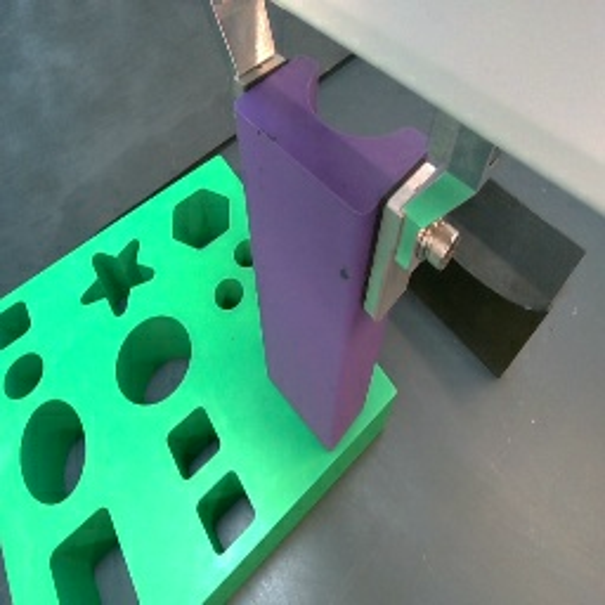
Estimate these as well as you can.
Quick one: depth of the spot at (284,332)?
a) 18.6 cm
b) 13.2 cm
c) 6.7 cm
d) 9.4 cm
a
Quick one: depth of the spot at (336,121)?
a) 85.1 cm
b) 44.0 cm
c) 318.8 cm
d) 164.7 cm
b
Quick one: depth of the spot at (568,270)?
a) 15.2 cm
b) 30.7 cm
b
